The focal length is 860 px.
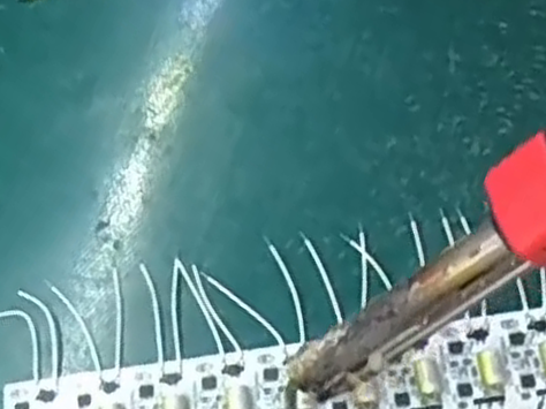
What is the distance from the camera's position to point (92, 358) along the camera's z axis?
319 millimetres

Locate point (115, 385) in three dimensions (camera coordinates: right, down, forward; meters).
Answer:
(-0.057, 0.066, 0.315)

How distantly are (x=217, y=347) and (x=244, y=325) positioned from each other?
0.042 feet

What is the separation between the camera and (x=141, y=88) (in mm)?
357

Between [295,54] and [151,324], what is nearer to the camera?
[151,324]

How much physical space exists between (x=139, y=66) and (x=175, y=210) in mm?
67

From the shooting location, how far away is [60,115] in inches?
14.08

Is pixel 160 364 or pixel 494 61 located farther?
pixel 494 61

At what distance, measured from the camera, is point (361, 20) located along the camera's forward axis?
36.3 centimetres

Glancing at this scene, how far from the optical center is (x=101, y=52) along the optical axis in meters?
0.37

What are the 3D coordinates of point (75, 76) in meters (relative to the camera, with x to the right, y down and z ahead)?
(-0.082, -0.053, 0.364)

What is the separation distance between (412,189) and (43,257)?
145 millimetres

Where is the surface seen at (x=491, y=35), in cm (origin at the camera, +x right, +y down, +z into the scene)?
(9.2, -7.1, 35.8)

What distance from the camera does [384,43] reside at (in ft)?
1.18

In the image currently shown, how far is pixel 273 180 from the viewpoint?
341mm

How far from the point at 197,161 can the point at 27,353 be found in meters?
0.10

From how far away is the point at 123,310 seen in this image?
0.33 m

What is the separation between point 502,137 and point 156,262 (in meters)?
0.14

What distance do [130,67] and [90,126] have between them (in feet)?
0.10

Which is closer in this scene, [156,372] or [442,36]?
[156,372]

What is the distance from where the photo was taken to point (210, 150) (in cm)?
34.5
